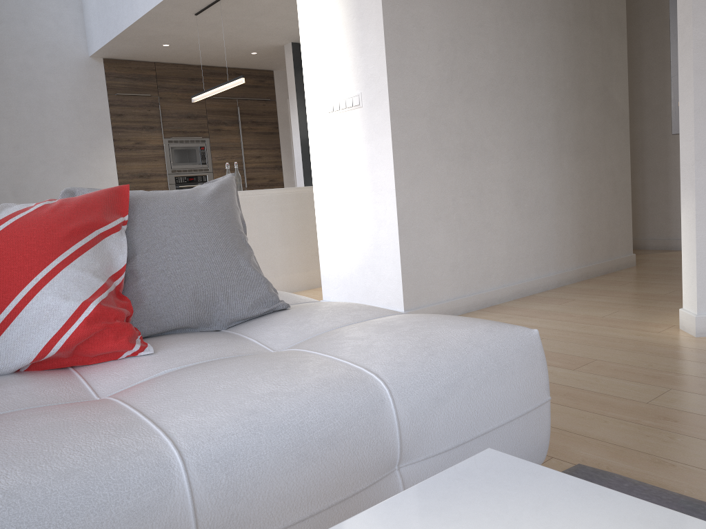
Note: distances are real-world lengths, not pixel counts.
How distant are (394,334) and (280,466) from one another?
49 centimetres

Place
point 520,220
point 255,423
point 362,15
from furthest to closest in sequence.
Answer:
point 520,220 → point 362,15 → point 255,423

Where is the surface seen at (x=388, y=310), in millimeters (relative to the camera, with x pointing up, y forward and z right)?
(-133, 1753, 102)

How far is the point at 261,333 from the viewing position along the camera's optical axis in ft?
5.18

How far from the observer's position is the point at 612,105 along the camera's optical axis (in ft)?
15.2

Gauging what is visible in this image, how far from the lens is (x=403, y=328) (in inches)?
56.5

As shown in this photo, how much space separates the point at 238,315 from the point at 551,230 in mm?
3035

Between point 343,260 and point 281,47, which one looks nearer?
point 343,260

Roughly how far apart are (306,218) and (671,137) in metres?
3.42

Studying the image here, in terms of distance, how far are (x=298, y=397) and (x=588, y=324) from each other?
96.1 inches

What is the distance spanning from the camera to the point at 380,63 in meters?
3.22

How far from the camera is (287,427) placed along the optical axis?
101 cm

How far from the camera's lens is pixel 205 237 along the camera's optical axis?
165 centimetres

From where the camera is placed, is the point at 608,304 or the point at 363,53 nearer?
the point at 363,53

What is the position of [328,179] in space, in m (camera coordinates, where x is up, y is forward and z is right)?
(0.52, 3.70, -0.15)

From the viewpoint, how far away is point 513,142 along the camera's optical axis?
12.7 ft

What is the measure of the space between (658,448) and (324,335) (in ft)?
3.22

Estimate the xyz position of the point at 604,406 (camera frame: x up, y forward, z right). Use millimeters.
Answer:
(-468, 2008, 825)

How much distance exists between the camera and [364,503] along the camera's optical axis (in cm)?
110

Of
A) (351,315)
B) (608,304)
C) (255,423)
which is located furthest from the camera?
(608,304)

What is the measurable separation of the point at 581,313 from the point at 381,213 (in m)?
1.24

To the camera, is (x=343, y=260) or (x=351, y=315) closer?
(x=351, y=315)

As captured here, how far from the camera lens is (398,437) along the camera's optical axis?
1148 millimetres
